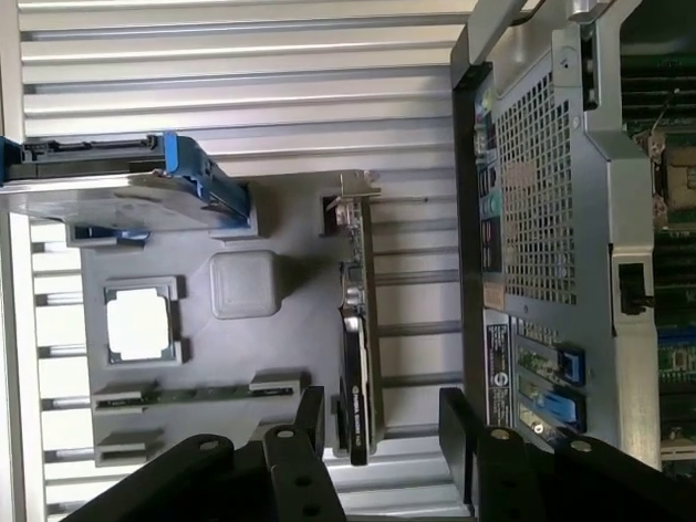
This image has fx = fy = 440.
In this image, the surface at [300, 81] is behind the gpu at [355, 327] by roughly eight centimetres.
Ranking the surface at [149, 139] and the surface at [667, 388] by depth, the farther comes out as the surface at [667, 388].
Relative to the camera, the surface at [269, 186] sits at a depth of thirty-three centimetres.
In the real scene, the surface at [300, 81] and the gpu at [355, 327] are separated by twenty centimetres, point to point.
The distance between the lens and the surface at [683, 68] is thirty-one centimetres.
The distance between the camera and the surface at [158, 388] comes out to thirty-two centimetres.
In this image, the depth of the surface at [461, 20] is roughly thirty-four centimetres.
